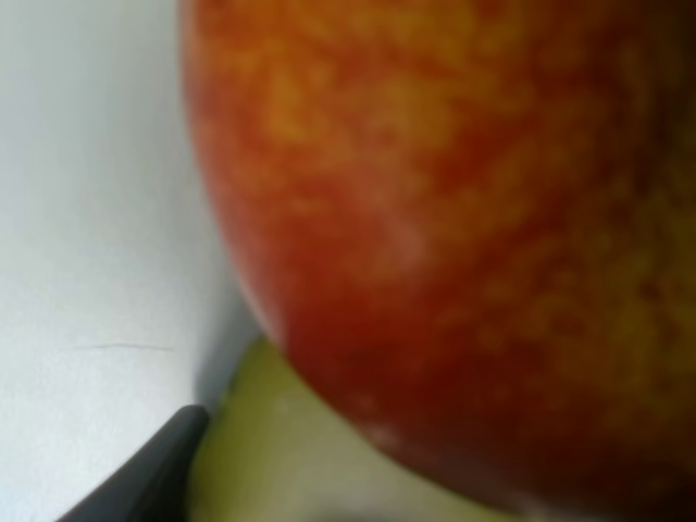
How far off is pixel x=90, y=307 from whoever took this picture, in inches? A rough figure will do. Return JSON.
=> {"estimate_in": 5}
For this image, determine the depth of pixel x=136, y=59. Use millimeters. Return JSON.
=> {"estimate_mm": 115}
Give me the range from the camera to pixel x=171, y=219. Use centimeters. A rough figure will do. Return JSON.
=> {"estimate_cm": 13}
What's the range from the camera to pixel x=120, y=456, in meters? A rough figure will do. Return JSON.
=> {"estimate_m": 0.15}
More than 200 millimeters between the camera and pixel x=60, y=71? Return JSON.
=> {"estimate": false}
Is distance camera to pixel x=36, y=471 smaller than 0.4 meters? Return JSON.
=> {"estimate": true}
